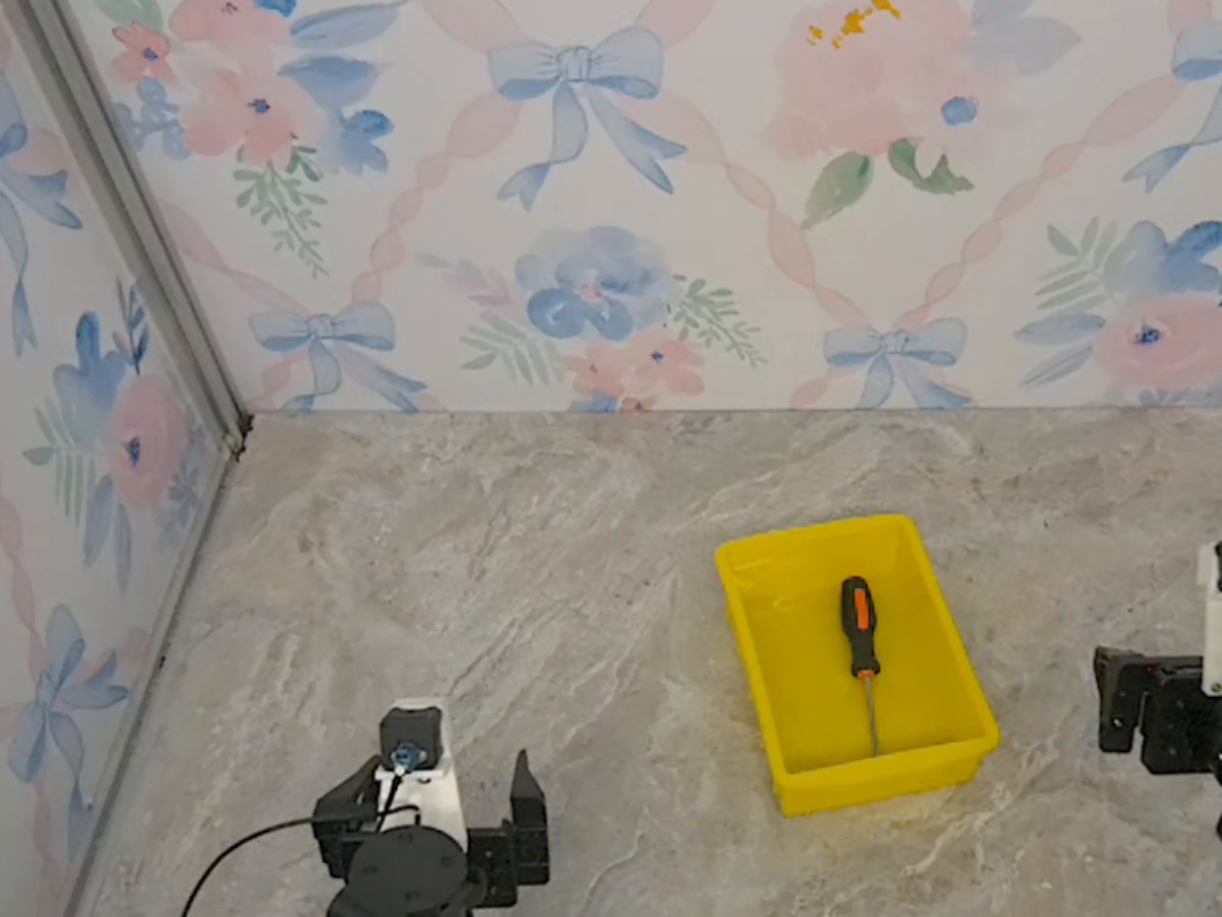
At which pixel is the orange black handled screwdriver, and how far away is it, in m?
(861, 615), 1.038 m
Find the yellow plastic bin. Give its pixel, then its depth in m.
(828, 732), 0.993 m
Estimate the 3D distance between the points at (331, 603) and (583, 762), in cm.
29.5
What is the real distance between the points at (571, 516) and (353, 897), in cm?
60.1
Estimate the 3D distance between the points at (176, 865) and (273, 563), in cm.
29.7
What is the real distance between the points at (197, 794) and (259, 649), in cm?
14.2
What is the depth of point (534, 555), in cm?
112.2
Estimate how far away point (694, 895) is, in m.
0.914
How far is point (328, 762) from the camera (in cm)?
98.9
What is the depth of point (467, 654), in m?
1.052
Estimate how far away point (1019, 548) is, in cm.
111.9
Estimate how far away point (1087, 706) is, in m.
1.018
